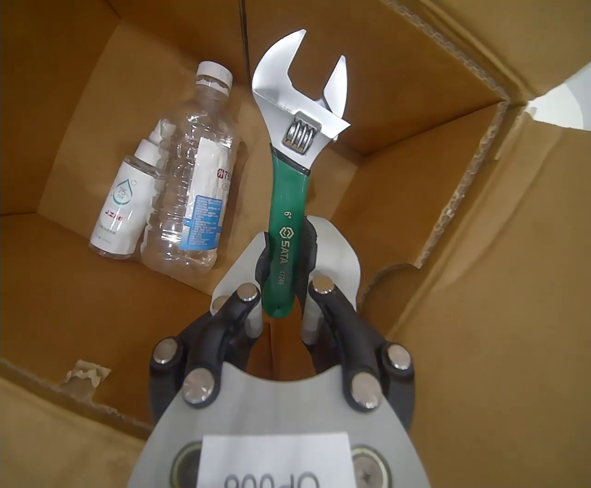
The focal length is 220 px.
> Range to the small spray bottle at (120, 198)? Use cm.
19.4
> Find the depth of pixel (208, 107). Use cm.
18.8
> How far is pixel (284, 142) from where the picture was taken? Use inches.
3.9
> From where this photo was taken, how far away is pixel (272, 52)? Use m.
0.088
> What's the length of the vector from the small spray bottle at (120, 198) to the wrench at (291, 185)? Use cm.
17.3
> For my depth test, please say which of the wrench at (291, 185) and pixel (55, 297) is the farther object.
pixel (55, 297)
